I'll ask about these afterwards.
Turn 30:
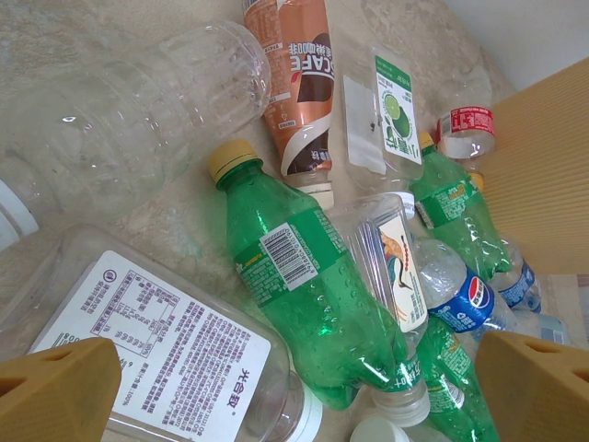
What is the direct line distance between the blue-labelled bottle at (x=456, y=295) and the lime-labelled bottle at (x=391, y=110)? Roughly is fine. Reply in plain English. Roughly 165 mm in a straight line.
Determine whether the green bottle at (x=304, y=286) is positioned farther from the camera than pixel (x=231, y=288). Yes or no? No.
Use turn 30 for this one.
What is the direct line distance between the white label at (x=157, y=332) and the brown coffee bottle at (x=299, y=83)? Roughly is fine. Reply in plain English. It comes to 169 mm.
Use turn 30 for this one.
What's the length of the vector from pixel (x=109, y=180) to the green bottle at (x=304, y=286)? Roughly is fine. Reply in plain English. Somewhere around 101 mm.
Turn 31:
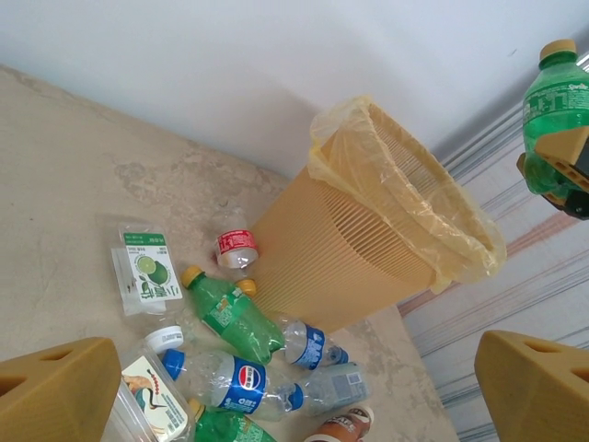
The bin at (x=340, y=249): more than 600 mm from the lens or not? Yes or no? No.
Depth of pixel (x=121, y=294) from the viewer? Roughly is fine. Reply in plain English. Approximately 418 mm.
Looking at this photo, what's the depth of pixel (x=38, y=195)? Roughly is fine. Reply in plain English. Somewhere near 423 mm.
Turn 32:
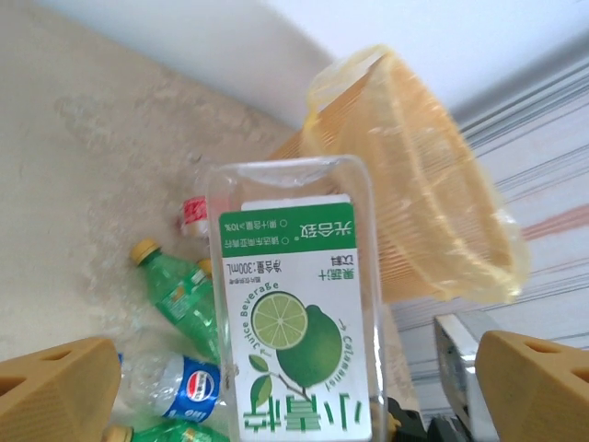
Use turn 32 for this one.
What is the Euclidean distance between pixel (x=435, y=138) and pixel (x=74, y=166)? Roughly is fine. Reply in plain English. That's roughly 466 mm.
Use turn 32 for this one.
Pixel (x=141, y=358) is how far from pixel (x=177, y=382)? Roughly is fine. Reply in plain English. 40 mm
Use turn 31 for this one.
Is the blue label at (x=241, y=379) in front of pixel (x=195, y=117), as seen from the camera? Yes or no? Yes.
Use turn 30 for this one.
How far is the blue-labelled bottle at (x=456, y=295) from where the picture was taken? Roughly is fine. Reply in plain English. Its depth is about 296 mm.
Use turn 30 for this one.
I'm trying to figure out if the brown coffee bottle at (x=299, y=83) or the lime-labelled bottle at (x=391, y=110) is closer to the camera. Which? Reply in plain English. I'd say the brown coffee bottle.
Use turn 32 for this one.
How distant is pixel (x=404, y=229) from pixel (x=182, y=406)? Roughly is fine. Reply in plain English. Looks like 256 mm.
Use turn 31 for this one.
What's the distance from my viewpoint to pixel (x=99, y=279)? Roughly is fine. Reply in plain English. That's 414 mm.
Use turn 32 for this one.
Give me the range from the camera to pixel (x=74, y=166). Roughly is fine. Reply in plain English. Somewhere near 395 mm.
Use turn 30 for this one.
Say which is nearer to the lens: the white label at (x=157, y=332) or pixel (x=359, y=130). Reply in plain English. Closer: the white label at (x=157, y=332)
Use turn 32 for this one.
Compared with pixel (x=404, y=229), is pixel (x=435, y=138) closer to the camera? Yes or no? No.
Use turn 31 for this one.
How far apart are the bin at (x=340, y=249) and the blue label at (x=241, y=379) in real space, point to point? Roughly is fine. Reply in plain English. The distance is about 190 mm.
